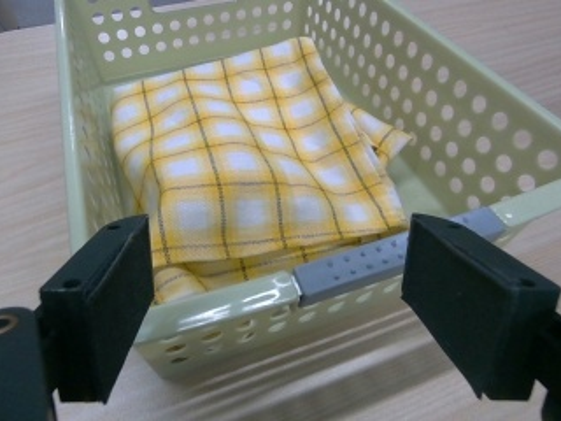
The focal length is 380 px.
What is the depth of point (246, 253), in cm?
18.2
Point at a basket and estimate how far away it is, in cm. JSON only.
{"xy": [495, 156], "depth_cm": 19.7}
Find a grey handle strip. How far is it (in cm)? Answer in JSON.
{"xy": [347, 271], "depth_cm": 12.2}
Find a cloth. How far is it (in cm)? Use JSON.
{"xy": [253, 156], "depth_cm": 20.2}
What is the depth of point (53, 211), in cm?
24.4
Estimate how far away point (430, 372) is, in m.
0.181
